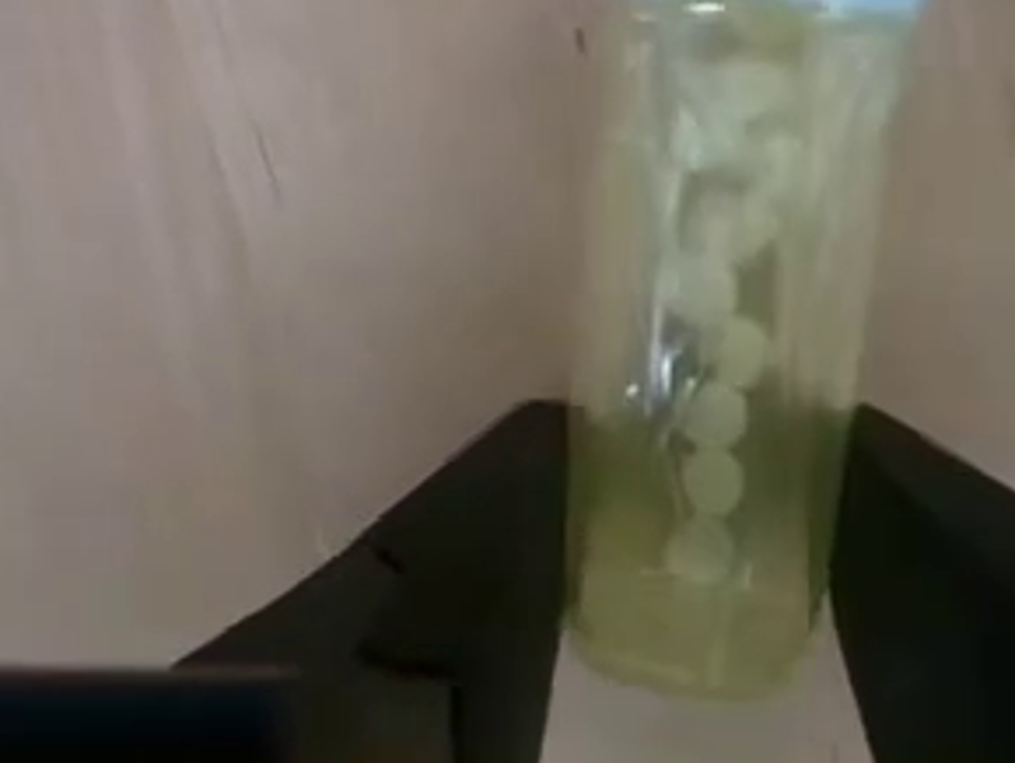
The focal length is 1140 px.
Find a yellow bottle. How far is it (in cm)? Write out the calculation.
Location: (715, 306)
Endpoints: (584, 273), (861, 316)
Apparent size = √((861 − 584)² + (316 − 273)²) = 280 px
Real size ≈ 2.3 cm
Distance from the camera = focal length × real size ÷ apparent size = 1140 × 2.3 ÷ 280 = 9.4 cm
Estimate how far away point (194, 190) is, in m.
0.111
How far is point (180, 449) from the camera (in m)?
0.114
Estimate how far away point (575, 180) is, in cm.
10.9
